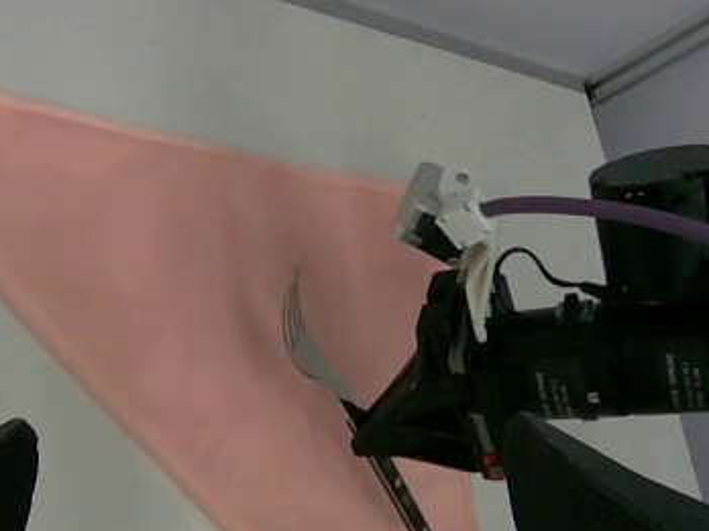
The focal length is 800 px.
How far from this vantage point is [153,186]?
510 millimetres

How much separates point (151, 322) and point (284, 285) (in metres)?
0.109

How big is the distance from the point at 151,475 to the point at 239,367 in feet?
0.307

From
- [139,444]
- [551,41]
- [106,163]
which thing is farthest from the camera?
[551,41]

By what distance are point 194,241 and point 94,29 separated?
6.12 inches

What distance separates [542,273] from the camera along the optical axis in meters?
0.719

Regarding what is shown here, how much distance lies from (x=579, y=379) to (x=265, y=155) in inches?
11.56

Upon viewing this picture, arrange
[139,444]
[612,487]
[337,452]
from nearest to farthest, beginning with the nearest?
[612,487], [139,444], [337,452]

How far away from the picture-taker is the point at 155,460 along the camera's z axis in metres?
0.449

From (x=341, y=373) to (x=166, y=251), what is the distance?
15.1 cm

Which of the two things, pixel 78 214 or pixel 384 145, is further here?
pixel 384 145

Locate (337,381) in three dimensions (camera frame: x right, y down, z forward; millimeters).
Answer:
(-13, 80, 553)

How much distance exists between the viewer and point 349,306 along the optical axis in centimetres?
58.7

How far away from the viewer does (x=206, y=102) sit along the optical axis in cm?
56.4

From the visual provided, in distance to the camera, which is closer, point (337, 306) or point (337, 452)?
point (337, 452)

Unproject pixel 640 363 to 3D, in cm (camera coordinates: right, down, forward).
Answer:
(12.8, 4.5, 37.3)

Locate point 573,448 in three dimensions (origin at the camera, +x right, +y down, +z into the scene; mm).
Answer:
(32, 27, 120)

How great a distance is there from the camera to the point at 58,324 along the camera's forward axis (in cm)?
43.6

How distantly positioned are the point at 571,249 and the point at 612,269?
448 mm

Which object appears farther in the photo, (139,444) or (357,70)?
(357,70)

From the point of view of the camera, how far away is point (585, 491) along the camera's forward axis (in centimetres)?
10.9

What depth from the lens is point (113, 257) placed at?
47.3cm

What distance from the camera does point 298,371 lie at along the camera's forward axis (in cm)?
53.6
